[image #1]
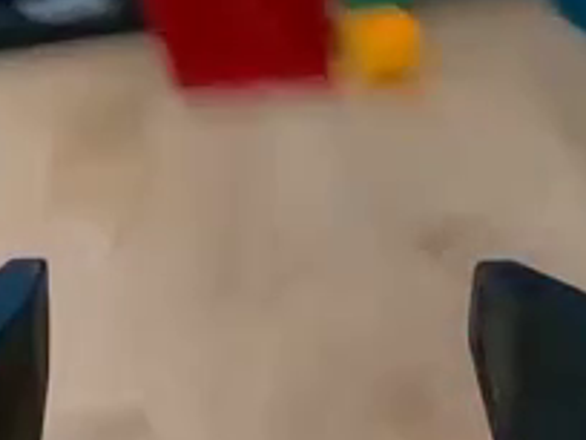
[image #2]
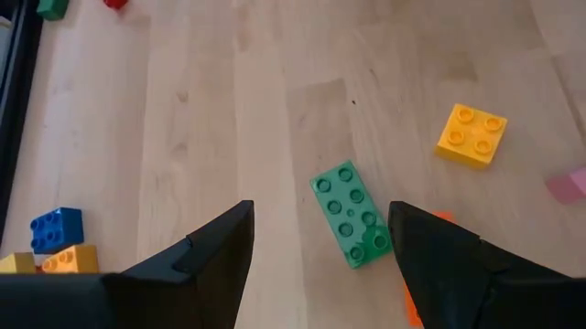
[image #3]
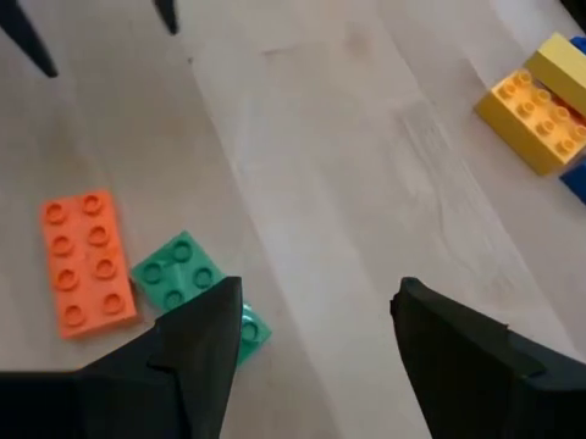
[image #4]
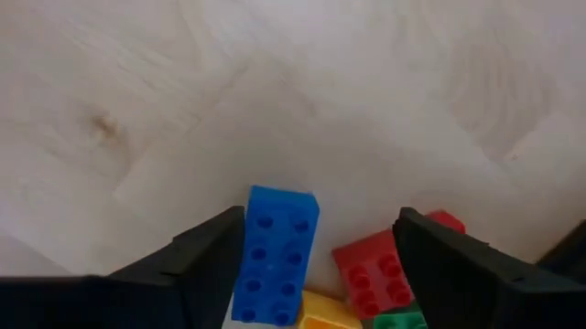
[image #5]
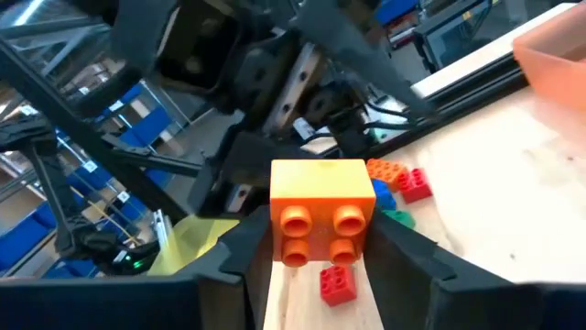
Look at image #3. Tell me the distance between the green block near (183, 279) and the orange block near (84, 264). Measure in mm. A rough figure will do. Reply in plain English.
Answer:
Just about 44mm.
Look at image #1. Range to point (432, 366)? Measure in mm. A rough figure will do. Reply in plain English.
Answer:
I'd say 334mm.
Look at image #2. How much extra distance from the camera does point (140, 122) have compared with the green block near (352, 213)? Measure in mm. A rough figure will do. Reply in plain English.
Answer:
Approximately 91mm.
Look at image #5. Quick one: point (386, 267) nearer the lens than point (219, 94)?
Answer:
Yes
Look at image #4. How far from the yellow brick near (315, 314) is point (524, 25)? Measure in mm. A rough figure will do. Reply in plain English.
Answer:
My estimate is 172mm.
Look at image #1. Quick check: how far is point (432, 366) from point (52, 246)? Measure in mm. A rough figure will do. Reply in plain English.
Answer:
roughly 169mm
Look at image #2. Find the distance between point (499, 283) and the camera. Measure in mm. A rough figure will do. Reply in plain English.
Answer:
That's 56mm.
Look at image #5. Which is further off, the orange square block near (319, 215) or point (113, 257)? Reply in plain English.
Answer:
Point (113, 257) is more distant.
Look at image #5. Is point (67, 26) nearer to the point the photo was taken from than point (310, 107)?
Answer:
No
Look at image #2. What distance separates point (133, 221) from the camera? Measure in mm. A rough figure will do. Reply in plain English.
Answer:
I'd say 255mm.
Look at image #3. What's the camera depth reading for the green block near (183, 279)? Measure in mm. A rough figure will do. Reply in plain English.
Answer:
Maybe 178mm.
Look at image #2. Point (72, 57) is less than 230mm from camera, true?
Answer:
No
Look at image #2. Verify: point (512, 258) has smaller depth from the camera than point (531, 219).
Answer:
Yes
